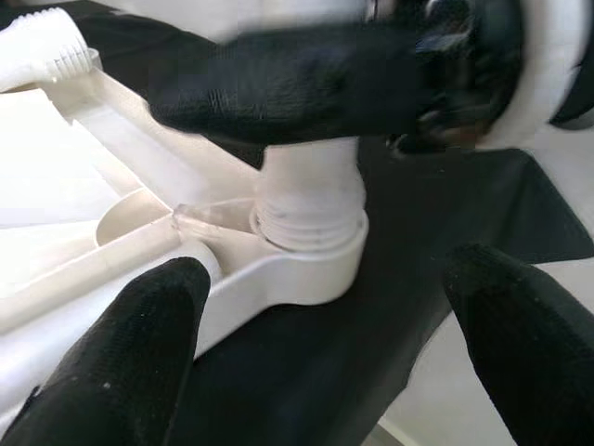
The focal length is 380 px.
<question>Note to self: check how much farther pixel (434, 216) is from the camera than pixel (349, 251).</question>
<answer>by 8.3 cm</answer>
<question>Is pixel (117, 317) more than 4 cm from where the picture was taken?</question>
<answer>yes</answer>
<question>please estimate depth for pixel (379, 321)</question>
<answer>The depth is 19.5 cm.</answer>
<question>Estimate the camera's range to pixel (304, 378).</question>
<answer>Around 17.3 cm.</answer>
